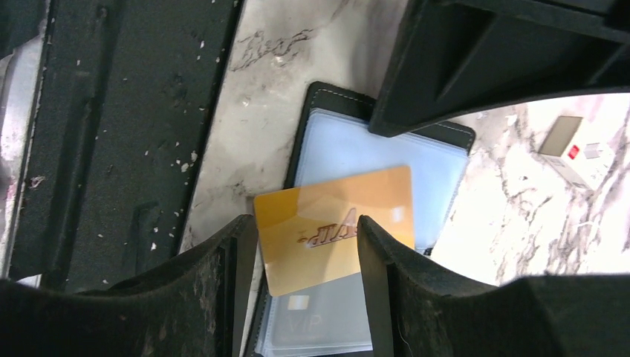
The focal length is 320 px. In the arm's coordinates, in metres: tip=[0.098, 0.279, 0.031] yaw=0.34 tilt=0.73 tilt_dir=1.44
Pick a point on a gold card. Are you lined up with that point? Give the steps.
Gold card: pixel (307, 216)
Where the gripper would land if lowered straight down: (298, 214)
Offset right in the picture ≈ 0.004 m
Offset up in the picture ≈ -0.001 m
Picture right, in the arm's axes = (cos(yaw), sin(yaw)) = (cos(0.34), sin(0.34)) = (0.943, 0.333)
Picture up, in the arm's axes = (-sin(yaw), cos(yaw)) = (-0.333, 0.943)
Move = offset right × picture right + offset up × picture up = 0.004 × (0.943, 0.333) + (-0.001) × (-0.333, 0.943) = (0.004, 0.000) m
Target = tip + move = (0.098, 0.279) + (0.004, 0.000) = (0.102, 0.279) m
Distance to move = √(0.004² + 0.000²) = 0.004 m
Lined up (within 0.02 m)? 0.004 < 0.02, so yes
